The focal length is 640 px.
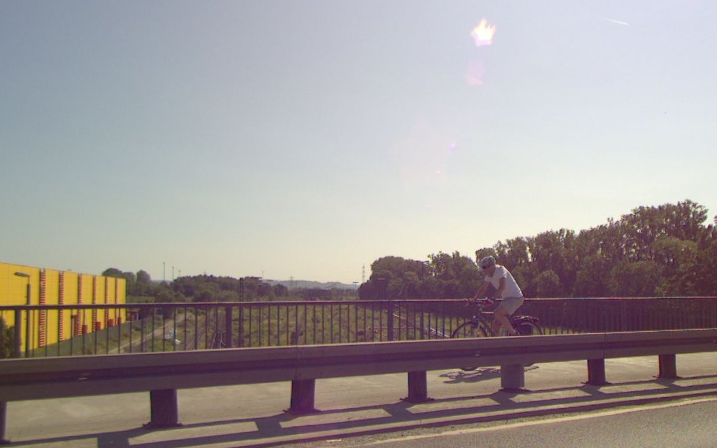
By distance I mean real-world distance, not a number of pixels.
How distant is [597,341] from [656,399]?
97 cm

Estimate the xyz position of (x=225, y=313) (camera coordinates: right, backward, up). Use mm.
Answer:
(-1802, -8837, -1182)

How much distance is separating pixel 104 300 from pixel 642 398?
6581 millimetres

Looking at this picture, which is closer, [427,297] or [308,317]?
[308,317]

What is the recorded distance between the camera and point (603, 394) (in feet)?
23.1

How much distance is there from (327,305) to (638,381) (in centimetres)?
439

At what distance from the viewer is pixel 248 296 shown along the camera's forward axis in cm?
890

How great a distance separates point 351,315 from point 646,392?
13.9 ft

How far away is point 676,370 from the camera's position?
852 centimetres

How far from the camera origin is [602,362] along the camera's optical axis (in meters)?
9.38

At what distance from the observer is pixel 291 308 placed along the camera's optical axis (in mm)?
9282

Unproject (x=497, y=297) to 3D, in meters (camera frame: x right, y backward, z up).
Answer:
(2.08, -9.41, -1.05)

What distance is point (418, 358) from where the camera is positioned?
6604mm

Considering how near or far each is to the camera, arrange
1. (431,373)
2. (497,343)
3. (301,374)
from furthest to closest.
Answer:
1. (431,373)
2. (497,343)
3. (301,374)

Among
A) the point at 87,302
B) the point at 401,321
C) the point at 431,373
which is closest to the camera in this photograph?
the point at 87,302

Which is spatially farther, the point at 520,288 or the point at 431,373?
the point at 520,288

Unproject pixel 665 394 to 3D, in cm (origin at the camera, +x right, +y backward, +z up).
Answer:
(366, -732, -194)

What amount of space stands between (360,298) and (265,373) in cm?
371

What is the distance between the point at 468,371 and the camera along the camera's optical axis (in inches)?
339

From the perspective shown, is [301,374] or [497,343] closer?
[301,374]

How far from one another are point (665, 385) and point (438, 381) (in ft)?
9.23

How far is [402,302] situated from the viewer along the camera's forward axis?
9985 mm

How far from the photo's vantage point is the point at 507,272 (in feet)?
31.8
